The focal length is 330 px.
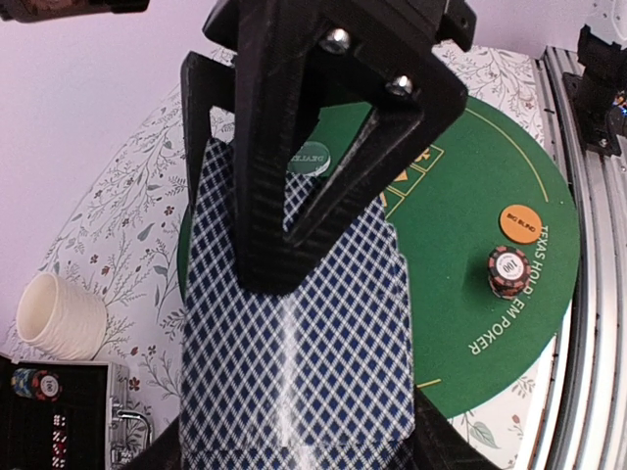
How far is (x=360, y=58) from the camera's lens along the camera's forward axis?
0.07m

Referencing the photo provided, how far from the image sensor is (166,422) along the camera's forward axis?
0.912ft

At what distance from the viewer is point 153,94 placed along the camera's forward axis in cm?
60.3

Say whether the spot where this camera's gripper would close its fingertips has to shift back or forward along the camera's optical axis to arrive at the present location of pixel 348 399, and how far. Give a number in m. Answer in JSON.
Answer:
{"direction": "back", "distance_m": 0.024}

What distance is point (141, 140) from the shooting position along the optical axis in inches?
22.04

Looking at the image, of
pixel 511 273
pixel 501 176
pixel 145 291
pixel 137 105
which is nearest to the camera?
pixel 511 273

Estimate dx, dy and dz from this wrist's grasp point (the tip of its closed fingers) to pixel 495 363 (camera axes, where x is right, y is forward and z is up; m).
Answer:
(0.161, 0.152, -0.065)

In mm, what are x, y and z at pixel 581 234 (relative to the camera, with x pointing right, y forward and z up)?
(307, 294, -5)

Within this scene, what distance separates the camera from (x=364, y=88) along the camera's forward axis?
0.08m

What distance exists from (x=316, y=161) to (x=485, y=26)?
1.578ft

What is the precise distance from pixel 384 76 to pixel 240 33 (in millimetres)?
38

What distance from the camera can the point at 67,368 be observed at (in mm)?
301

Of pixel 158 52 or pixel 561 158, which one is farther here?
pixel 158 52

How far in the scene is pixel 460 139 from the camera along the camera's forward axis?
39.0cm

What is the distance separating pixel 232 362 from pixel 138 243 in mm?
410

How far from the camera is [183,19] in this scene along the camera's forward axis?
1.986 ft

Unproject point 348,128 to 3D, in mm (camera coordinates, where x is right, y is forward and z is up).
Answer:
(51, 442, 139)

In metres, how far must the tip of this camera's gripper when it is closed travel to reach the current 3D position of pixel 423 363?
0.20

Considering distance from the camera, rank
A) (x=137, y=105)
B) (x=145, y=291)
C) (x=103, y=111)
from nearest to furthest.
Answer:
(x=145, y=291), (x=103, y=111), (x=137, y=105)

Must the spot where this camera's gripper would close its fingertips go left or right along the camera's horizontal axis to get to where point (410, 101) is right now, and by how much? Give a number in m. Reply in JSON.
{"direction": "right", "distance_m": 0.026}

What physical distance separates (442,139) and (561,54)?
0.41m

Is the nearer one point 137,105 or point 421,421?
point 421,421

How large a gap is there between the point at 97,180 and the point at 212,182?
0.58m

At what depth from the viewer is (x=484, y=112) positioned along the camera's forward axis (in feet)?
1.35

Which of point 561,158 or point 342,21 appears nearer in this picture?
point 342,21

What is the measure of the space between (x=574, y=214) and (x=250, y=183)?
382 mm

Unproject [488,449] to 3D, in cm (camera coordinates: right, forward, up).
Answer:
(14.8, 21.0, -18.3)
